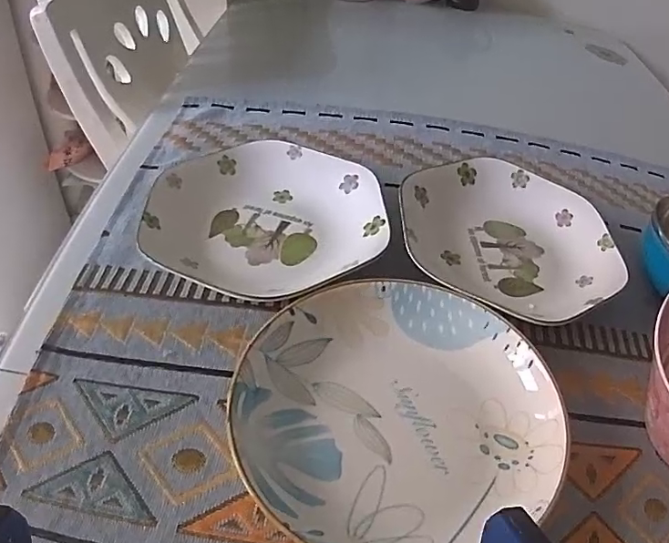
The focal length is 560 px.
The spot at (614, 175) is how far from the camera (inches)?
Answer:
I'd estimate 23.0in.
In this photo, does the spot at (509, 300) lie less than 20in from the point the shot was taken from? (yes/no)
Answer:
Yes.
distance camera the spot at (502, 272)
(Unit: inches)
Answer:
Approximately 17.0in.
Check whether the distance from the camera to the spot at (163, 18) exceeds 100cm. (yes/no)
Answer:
No.
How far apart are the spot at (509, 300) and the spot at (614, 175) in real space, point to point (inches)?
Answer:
Best guess: 11.4in.
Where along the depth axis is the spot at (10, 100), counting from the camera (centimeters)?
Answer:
It's roughly 112.2cm from the lens.
